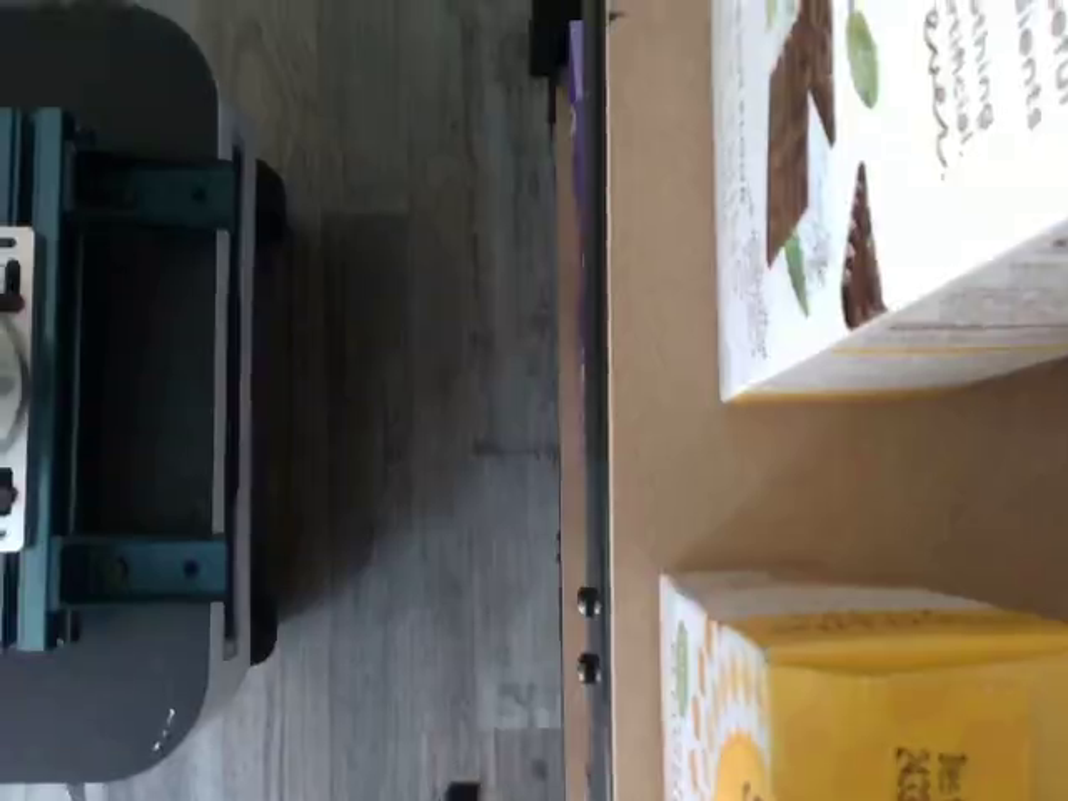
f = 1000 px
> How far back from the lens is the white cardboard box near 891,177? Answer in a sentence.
It's about 130 mm away.
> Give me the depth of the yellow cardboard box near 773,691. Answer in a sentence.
The camera is 129 mm from the yellow cardboard box near 773,691.
